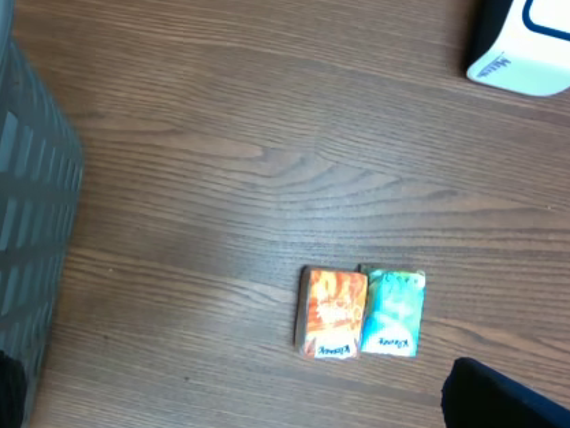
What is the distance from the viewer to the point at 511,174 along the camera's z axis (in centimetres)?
44.9

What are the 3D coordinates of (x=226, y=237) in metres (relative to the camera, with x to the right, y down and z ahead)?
(-0.054, 0.021, 0.401)

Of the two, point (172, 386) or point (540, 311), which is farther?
point (540, 311)

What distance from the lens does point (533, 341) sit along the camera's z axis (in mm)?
447

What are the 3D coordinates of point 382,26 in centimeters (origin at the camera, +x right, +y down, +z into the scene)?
(8.9, -17.6, 43.3)

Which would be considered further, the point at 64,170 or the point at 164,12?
the point at 164,12

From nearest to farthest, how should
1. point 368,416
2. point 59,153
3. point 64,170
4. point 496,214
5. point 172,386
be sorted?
point 59,153, point 64,170, point 172,386, point 368,416, point 496,214

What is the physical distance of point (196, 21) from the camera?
404 mm

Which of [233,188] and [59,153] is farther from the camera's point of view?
[233,188]

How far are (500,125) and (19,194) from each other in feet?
1.378

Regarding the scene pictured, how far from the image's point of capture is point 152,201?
391 millimetres

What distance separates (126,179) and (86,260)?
0.265 ft

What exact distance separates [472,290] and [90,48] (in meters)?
0.418

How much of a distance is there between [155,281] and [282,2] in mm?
283

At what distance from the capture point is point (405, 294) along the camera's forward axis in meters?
0.392

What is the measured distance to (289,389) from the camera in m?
0.406

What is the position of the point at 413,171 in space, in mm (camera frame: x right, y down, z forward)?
(118, -39, 433)

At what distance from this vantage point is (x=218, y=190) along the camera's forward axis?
0.401 metres

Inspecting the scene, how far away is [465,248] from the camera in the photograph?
1.439ft

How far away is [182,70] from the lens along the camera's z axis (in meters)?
0.400

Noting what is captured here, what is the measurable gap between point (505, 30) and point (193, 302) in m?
0.346

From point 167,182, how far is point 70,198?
89 mm

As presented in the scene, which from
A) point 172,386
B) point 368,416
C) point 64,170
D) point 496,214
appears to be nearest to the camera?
point 64,170
